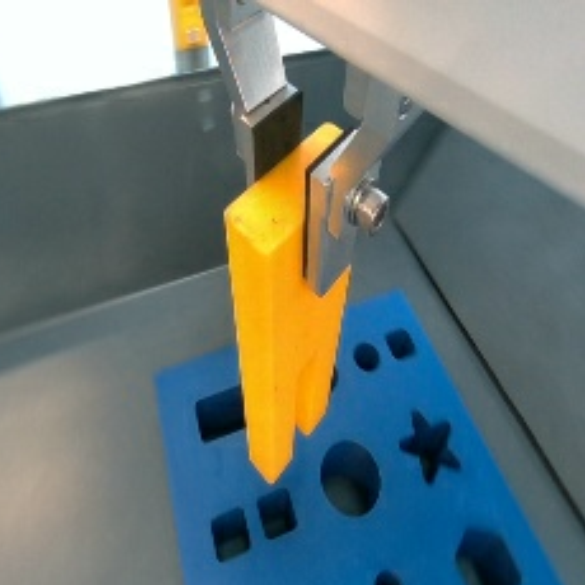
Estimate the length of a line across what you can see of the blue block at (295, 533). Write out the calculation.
Physical span ≈ 22.6 cm
Opposite edges: (185, 570), (493, 467)
Apparent span = √((493 − 185)² + (570 − 467)²) = 325 px
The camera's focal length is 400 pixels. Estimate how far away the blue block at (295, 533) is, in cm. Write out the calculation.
Distance from the camera = focal length × physical span ÷ apparent span = 400 × 22.6 ÷ 325 = 27.8 cm
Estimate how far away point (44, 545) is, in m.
0.299
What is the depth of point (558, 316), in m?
0.353
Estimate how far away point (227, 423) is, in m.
0.343
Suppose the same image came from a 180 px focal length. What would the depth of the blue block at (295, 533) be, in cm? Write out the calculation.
Distance from the camera = focal length × physical span ÷ apparent span = 180 × 22.6 ÷ 325 = 12.5 cm
